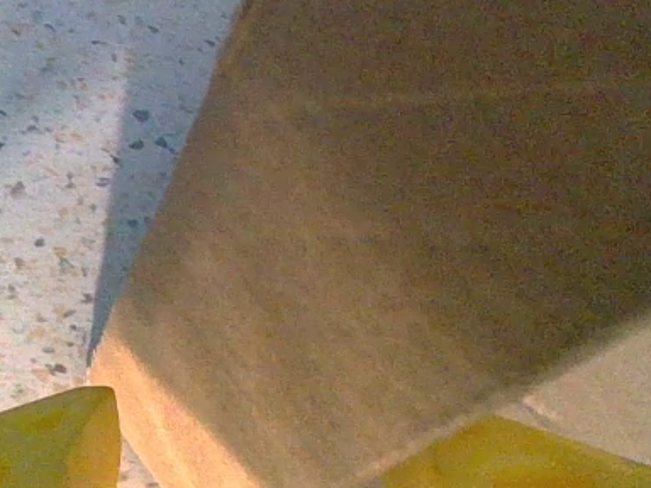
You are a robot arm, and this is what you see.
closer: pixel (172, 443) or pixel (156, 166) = Pixel (172, 443)
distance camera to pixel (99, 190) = 15 centimetres
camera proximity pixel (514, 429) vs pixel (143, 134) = Pixel (514, 429)
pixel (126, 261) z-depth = 14 centimetres
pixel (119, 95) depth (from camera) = 16 centimetres
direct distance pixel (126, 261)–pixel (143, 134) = 3 centimetres
